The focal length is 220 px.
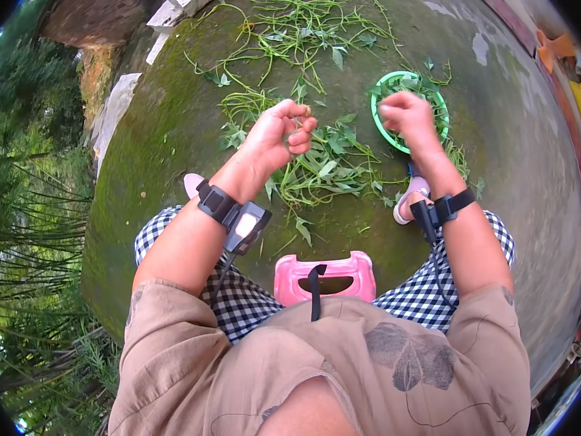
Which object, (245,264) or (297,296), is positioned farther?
(245,264)

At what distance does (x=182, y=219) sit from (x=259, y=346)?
18.1cm

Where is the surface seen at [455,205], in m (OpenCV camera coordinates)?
(0.232, -0.019, 0.252)

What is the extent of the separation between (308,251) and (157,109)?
2.830ft

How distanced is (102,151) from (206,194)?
2.135 meters

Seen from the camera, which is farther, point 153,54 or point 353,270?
point 153,54

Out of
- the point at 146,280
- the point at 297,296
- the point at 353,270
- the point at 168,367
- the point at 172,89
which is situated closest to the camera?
the point at 168,367

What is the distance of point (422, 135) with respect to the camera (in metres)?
0.269

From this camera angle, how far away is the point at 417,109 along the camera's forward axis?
0.269 metres

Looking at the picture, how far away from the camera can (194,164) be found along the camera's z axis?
803mm

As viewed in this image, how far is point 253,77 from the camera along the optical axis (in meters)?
0.699

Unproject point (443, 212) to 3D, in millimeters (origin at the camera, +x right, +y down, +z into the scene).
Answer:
(222, -9, 270)

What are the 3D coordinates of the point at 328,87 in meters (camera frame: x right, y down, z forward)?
(0.135, -0.455, 0.683)

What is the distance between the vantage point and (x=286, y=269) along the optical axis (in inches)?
29.15

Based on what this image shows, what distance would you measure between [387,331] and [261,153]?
28.5 centimetres

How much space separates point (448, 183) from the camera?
0.828 feet

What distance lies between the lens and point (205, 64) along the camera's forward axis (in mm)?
712

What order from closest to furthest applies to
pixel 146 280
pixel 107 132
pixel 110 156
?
pixel 146 280, pixel 110 156, pixel 107 132

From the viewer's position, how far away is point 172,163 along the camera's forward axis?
2.631 feet

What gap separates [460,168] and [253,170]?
773 mm

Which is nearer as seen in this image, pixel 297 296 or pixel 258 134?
pixel 258 134

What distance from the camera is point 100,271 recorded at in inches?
41.45

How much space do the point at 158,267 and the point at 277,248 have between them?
1.940ft
